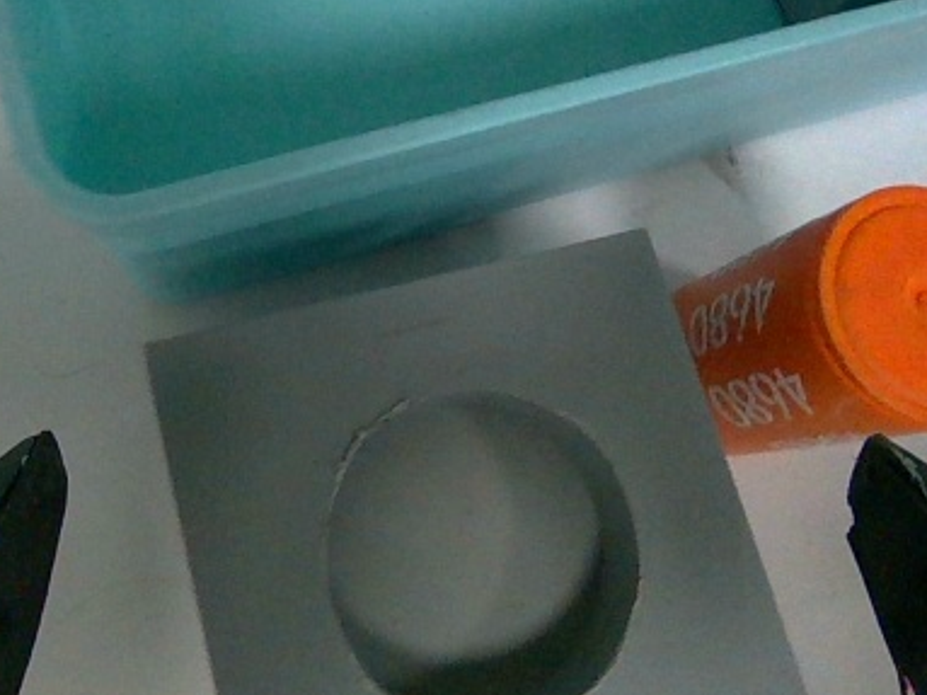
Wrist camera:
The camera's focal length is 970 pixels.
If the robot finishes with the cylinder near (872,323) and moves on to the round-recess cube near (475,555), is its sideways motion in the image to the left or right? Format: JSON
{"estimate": "left"}

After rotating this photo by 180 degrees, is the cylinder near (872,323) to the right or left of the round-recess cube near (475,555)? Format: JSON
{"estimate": "left"}

